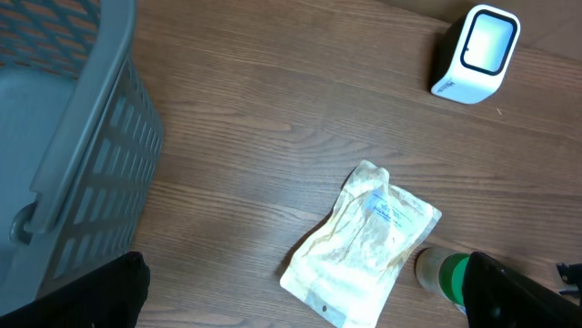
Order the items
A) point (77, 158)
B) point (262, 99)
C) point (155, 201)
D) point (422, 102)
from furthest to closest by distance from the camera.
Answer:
1. point (422, 102)
2. point (262, 99)
3. point (155, 201)
4. point (77, 158)

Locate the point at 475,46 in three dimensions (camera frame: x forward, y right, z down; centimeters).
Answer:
(43.6, 27.3, -17.7)

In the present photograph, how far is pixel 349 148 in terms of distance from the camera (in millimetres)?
465

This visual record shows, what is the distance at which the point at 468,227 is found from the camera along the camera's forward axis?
476mm

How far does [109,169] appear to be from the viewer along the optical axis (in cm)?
24.3

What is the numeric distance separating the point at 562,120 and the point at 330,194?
0.46m

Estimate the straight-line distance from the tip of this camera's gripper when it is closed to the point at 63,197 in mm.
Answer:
133

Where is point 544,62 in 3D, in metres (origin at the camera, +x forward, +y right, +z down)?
(0.542, 0.467, -0.190)

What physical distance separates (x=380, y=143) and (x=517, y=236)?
0.919 feet

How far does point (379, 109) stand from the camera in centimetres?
48.1

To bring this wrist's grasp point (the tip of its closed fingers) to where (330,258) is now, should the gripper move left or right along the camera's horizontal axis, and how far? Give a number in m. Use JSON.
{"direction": "right", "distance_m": 0.055}

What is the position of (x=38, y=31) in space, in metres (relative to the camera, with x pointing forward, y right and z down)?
(0.282, -0.244, -0.129)

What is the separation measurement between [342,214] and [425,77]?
10.90 inches

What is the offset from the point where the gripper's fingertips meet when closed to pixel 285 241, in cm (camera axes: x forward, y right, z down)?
(33.6, -0.9, 7.8)

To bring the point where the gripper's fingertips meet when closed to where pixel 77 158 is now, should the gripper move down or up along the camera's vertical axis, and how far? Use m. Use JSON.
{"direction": "up", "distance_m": 0.037}

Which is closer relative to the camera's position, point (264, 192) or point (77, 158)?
point (77, 158)

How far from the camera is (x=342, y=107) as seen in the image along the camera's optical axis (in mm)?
472

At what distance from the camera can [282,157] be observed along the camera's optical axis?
447 millimetres

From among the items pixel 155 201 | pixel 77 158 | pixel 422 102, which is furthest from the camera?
pixel 422 102

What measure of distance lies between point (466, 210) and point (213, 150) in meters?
0.41

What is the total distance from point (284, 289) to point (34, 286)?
1.027ft

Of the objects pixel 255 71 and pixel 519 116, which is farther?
pixel 519 116

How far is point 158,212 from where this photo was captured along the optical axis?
0.41 m

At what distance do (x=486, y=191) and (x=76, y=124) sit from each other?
556 millimetres

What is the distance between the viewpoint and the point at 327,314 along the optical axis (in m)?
0.40

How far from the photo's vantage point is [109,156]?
235mm

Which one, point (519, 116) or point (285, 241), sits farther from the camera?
point (519, 116)
